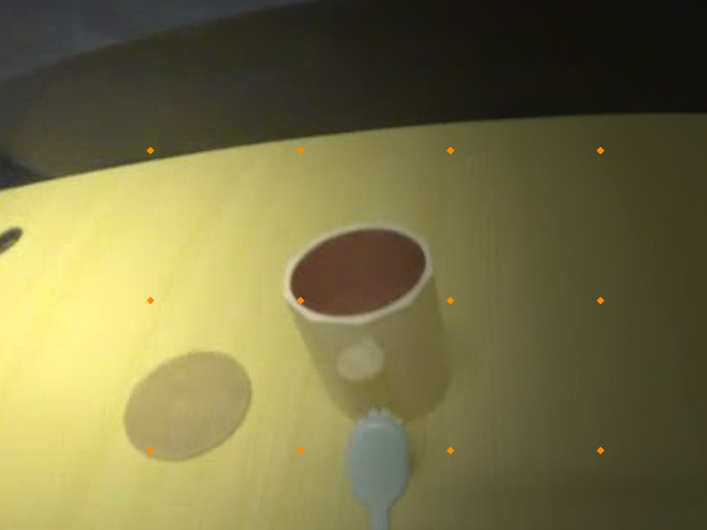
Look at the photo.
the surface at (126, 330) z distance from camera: 0.44 m
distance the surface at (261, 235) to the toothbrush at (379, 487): 0.38 m
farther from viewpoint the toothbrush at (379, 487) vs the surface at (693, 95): the surface at (693, 95)
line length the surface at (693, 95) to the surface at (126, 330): 0.58 m
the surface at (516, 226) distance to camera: 0.43 m
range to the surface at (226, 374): 0.37 m
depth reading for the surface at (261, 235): 0.50 m
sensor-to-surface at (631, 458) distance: 0.26 m
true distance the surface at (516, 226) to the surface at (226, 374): 0.24 m
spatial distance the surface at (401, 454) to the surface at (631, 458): 0.19 m
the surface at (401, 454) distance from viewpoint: 0.14 m
